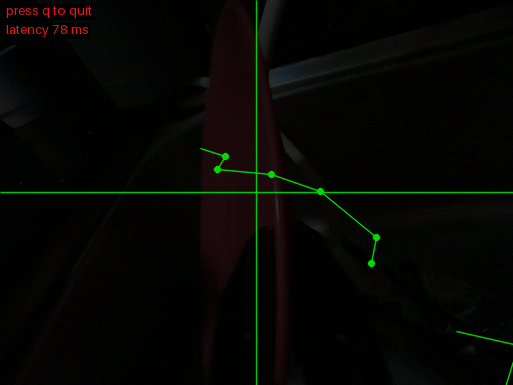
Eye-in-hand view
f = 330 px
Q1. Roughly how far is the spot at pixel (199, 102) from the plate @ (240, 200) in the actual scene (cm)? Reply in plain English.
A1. About 20.1 cm apart.

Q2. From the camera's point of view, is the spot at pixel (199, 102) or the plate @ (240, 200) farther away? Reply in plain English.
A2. My answer is the spot at pixel (199, 102).

